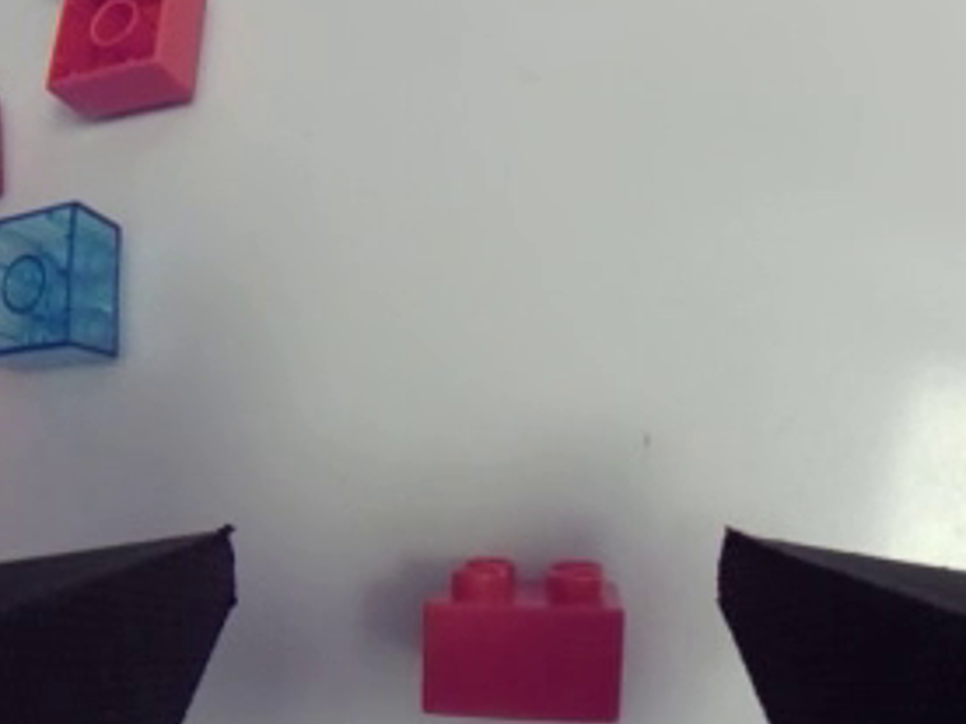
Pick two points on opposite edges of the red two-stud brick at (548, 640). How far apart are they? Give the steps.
True size ~ 3.1 cm
Edges: (420, 635), (620, 643)
Size in the image = sqrt((620 - 420)**2 + (643 - 635)**2) = 200 px
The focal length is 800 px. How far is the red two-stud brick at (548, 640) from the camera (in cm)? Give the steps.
Distance from the camera = focal length * true size / size in the image = 800 * 3.1 / 200 = 12.4 cm
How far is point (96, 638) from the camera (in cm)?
6.7
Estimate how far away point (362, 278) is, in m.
0.16
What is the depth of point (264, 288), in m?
0.17
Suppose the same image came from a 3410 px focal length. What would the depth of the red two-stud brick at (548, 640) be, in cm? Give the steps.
Distance from the camera = focal length * true size / size in the image = 3410 * 3.1 / 200 = 52.9 cm
